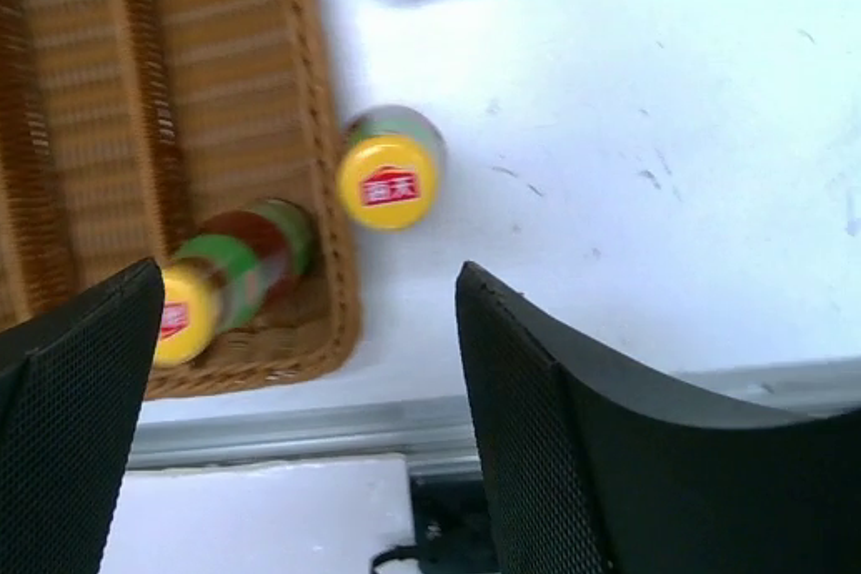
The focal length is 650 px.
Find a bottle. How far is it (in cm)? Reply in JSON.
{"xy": [252, 253], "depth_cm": 27.9}
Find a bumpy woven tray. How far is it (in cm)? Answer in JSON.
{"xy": [65, 62], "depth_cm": 40.6}
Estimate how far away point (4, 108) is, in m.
0.374
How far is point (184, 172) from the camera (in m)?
0.405
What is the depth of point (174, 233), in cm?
37.9
